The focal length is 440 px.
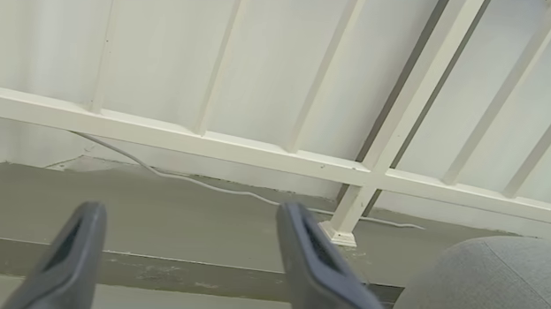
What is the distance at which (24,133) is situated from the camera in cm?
77.8

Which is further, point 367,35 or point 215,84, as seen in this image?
point 367,35

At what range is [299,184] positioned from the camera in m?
1.110

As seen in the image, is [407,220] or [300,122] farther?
[407,220]

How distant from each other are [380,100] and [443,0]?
0.238 metres

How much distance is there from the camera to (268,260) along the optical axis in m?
0.813

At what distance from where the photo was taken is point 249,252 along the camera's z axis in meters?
0.816

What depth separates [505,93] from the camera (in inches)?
37.88

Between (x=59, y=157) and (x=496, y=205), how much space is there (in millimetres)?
969

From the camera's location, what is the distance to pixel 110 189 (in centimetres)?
81.6

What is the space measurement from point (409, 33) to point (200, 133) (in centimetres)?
55.6

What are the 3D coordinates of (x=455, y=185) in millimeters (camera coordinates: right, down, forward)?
(375, 70, 1021)

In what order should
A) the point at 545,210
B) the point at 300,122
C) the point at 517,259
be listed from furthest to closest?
the point at 545,210 > the point at 300,122 > the point at 517,259

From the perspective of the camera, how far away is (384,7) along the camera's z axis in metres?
1.012

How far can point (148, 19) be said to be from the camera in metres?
0.866

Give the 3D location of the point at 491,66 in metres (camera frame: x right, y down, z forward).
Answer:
(0.467, -0.192, 1.091)

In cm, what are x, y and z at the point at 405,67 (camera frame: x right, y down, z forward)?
(28.7, -19.6, 109.1)

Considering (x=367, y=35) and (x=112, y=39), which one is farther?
(x=367, y=35)

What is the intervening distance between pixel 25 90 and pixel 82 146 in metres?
0.191

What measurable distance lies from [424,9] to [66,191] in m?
0.843

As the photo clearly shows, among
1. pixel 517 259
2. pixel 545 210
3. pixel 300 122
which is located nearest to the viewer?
pixel 517 259

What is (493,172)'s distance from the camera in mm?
1140

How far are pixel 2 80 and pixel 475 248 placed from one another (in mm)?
793
